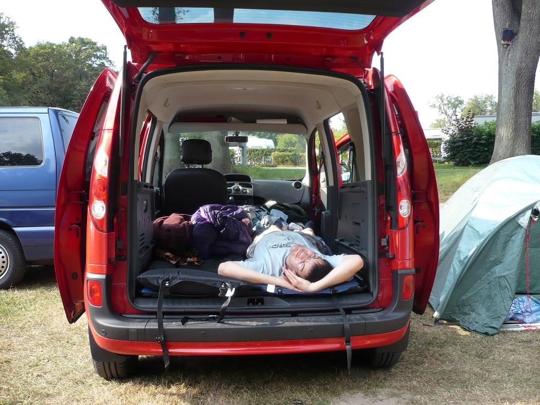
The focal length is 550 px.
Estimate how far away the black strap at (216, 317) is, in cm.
270.5
